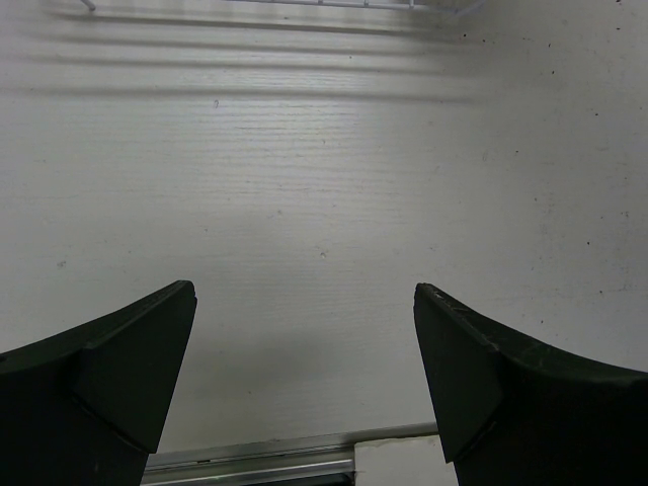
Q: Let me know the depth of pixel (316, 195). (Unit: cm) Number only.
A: 27.6
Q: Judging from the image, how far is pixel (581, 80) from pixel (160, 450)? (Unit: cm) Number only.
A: 41.3
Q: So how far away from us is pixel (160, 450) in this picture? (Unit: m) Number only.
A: 0.269
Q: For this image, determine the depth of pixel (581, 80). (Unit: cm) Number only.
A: 30.5
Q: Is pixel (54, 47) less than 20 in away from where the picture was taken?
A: yep
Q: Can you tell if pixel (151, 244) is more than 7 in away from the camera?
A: yep
